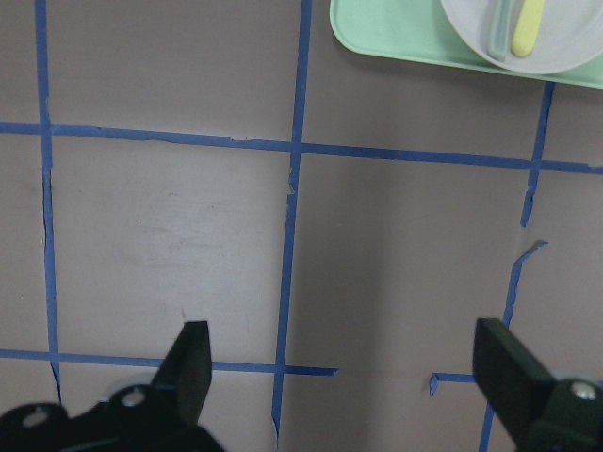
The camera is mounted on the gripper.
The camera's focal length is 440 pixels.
1. From the wrist cam's point of view, where is the plate at pixel [570, 37] relative to the gripper's aim, horizontally and vertically? I need it in millimeters.
Right by 225 mm and up by 158 mm
2. Looking at this photo, what's the depth of the plate at pixel [570, 37]? I need it in millimeters.
407 mm
